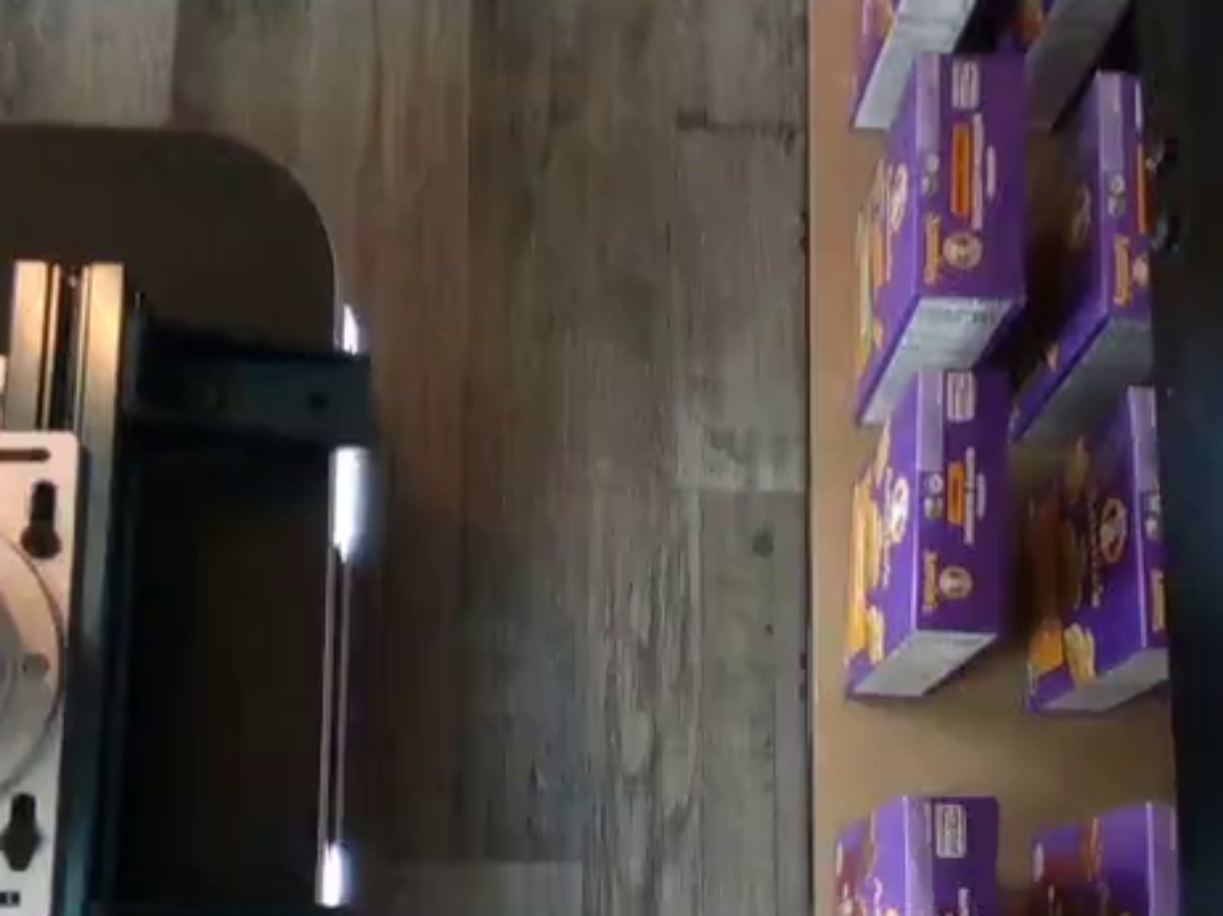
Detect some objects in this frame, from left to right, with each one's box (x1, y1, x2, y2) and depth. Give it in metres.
1. purple snack box: [847, 371, 1011, 696]; 0.787 m
2. purple snack box: [855, 53, 1027, 424]; 0.824 m
3. purple snack box: [1011, 71, 1152, 445]; 0.867 m
4. purple snack box: [1024, 389, 1167, 712]; 0.866 m

